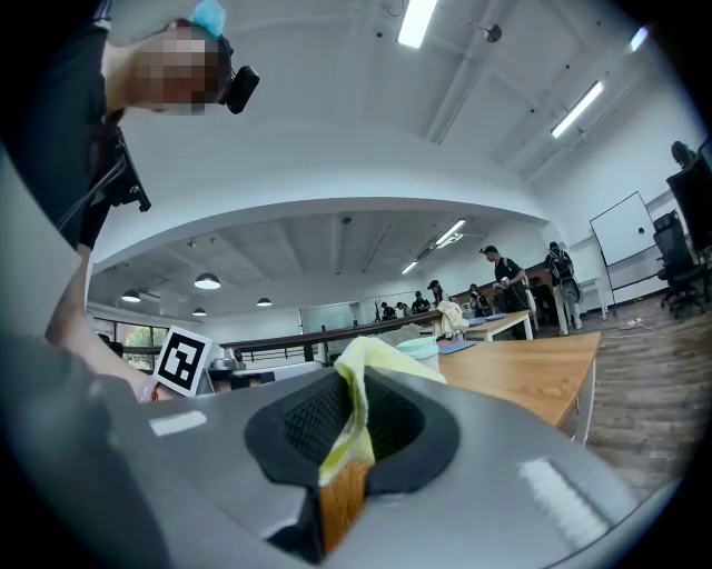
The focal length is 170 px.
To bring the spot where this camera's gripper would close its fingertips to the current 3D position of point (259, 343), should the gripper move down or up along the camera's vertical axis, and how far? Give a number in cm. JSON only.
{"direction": "down", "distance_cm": 36.5}

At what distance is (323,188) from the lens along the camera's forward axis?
4.743 feet

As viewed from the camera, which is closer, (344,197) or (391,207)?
(344,197)

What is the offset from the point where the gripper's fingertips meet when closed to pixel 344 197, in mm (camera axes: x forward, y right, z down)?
(1341, -99, -872)

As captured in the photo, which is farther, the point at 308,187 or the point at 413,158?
the point at 413,158

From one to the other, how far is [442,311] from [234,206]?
2.069 meters

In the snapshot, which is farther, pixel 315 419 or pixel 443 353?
pixel 443 353

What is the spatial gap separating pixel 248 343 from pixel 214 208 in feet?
4.281

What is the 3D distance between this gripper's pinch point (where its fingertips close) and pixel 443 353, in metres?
0.923

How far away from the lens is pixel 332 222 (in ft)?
12.208

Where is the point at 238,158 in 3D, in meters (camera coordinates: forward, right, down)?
(1.426, -1.346, -1.468)

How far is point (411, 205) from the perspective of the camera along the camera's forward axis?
66.43 inches

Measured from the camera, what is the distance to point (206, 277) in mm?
2475

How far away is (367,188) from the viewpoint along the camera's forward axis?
1.526m

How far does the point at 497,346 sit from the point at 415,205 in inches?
61.91

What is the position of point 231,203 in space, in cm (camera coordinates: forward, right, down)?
(127.4, -115.6, -76.6)

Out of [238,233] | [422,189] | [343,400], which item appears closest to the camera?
[343,400]

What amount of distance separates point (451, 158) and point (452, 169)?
1.085 ft

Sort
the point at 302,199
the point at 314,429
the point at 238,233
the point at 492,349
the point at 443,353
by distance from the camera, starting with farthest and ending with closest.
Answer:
the point at 238,233 > the point at 302,199 > the point at 443,353 > the point at 492,349 > the point at 314,429

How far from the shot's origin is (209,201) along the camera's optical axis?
125.2 centimetres

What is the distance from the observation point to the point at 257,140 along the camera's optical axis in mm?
1515

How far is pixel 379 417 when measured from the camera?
0.082 meters

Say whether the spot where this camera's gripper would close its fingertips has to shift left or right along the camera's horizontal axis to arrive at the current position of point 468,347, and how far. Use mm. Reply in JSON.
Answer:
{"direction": "right", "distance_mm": 641}

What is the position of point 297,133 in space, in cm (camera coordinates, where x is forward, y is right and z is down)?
(162.4, -72.9, -190.9)

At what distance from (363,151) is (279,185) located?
1.085 m

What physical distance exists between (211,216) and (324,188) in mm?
1097

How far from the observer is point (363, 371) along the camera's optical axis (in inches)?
3.83
